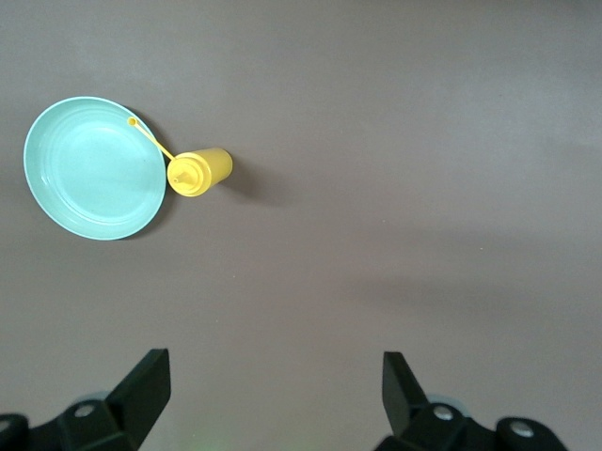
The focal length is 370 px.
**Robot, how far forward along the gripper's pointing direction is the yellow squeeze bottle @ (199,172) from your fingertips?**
About 240 mm

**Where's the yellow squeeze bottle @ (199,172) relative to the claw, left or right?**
Left

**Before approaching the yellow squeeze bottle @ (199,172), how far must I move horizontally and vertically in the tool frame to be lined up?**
Left: 98 mm, up: 91 mm

